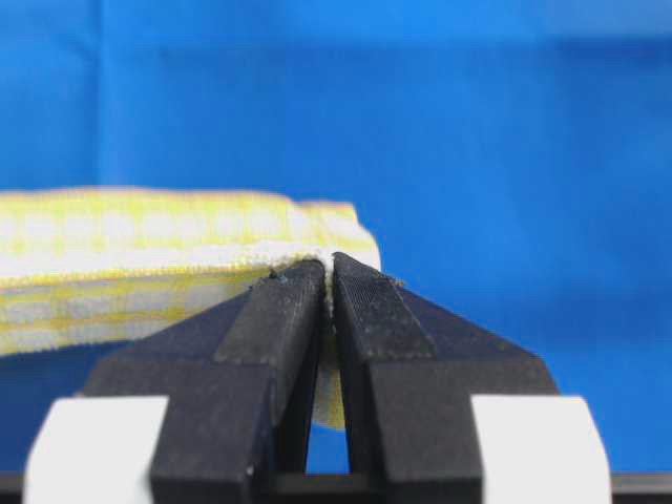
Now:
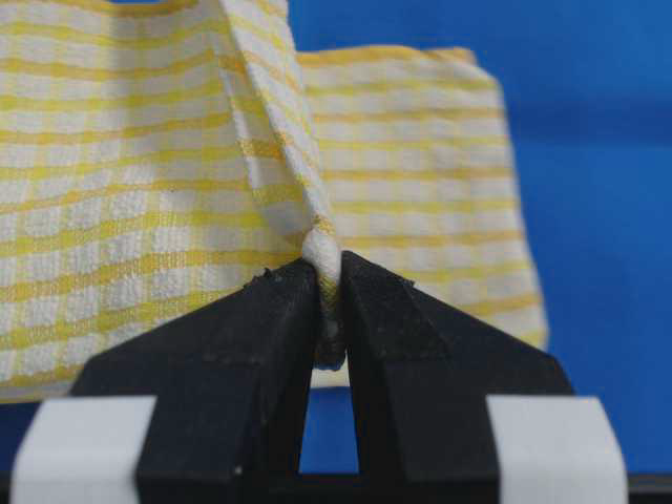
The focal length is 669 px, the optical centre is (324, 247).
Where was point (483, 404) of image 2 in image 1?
on the gripper
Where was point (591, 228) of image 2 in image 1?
hidden
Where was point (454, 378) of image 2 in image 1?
on the gripper
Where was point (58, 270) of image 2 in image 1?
out of view
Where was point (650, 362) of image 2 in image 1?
out of view
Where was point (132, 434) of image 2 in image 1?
on the gripper
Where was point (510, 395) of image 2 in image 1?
on the gripper
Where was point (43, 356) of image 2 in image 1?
out of view
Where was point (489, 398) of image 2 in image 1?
on the gripper
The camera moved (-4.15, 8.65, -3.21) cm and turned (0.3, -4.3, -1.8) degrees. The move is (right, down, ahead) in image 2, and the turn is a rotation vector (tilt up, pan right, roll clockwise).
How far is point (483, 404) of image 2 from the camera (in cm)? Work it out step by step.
Match in image 1: it moves with the camera, so can't triangulate
Estimated depth ≈ 7.9 cm
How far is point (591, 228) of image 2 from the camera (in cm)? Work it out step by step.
Match in image 1: hidden, so can't triangulate
Estimated depth ≈ 26.2 cm
